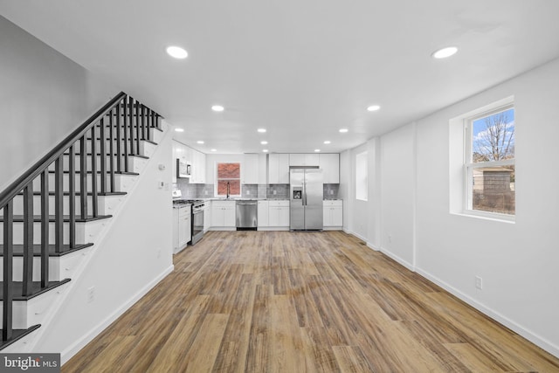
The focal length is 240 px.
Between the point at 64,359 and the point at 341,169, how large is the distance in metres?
6.91

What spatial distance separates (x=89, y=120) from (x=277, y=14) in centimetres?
185

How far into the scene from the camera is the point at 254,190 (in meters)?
7.93

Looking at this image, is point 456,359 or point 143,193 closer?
point 456,359

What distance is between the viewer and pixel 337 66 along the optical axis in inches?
81.4

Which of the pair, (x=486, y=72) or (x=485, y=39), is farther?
(x=486, y=72)

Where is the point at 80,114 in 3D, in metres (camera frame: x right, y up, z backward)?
(-2.48, 0.89, -3.03)

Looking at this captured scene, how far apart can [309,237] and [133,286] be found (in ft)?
14.6

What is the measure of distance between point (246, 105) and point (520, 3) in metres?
2.45

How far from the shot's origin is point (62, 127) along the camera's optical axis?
2.76 m

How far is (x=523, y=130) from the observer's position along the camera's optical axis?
219 cm

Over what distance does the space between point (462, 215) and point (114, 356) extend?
3745 millimetres

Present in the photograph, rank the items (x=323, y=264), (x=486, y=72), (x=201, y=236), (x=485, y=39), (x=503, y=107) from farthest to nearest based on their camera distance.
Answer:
(x=201, y=236), (x=323, y=264), (x=503, y=107), (x=486, y=72), (x=485, y=39)

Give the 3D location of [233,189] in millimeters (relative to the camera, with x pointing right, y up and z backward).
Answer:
(-1481, -113, -7840)

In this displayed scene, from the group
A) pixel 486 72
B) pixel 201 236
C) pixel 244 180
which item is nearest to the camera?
pixel 486 72

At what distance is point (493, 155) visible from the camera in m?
2.74

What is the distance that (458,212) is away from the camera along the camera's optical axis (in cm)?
309

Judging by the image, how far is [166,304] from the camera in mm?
2754

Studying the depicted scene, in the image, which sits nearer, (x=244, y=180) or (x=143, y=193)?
(x=143, y=193)

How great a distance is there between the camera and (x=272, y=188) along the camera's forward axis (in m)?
7.93

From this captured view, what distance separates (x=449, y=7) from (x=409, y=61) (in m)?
0.60

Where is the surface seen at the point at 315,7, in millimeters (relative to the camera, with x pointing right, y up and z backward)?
(208, 1026, -1391)

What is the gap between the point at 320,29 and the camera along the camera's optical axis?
158 centimetres
